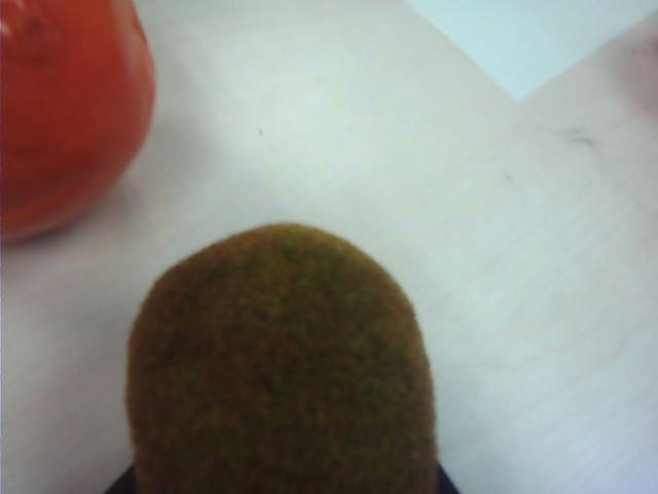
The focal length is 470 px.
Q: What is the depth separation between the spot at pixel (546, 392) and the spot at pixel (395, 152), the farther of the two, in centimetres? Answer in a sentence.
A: The spot at pixel (395, 152) sits 3.2 centimetres further back.
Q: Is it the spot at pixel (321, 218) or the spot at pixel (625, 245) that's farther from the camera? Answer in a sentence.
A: The spot at pixel (625, 245) is the more distant one.
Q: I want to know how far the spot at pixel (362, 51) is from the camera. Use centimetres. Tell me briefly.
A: Approximately 19.7 centimetres.
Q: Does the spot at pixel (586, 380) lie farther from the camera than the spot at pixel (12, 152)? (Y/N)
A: Y
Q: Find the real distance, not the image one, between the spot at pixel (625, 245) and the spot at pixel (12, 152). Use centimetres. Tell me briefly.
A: approx 19.4 centimetres
